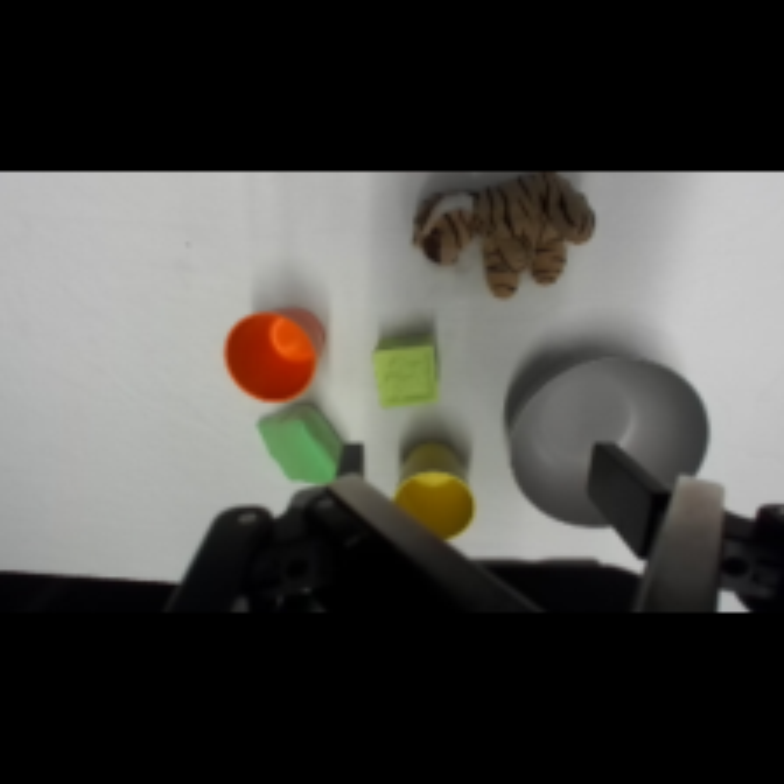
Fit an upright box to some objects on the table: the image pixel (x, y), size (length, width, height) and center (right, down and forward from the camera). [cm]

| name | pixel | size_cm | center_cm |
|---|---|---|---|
| tiger plush toy | [526, 225] | [14.5, 9.3, 4.3] | [9.6, -13.5, 37.8] |
| green block | [306, 449] | [8.1, 7.5, 5.7] | [-9.6, 5.4, 45.1] |
| orange cup | [271, 355] | [8.5, 7.8, 7.5] | [-10.2, -4.0, 40.7] |
| yellow cup | [432, 481] | [8.6, 7.8, 8.1] | [4.5, 9.9, 44.7] |

